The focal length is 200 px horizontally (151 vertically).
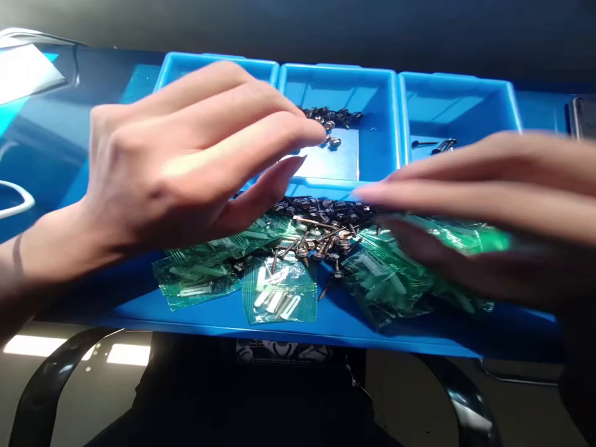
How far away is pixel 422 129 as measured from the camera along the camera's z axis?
25.3 centimetres

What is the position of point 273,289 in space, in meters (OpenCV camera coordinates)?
(-0.021, 0.072, 0.160)

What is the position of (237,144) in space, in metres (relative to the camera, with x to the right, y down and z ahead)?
(-0.020, -0.035, 0.062)

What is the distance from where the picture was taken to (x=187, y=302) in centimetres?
14.5

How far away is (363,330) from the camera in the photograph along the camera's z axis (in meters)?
0.17

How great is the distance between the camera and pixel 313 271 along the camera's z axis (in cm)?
17.6

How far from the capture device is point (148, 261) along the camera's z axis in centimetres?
13.6

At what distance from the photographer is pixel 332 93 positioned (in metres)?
0.20

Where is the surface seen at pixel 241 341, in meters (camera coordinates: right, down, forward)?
(-0.076, 0.206, 0.251)

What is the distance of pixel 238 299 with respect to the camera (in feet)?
0.51

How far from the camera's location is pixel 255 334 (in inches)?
6.12

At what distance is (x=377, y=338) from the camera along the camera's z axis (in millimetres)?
174
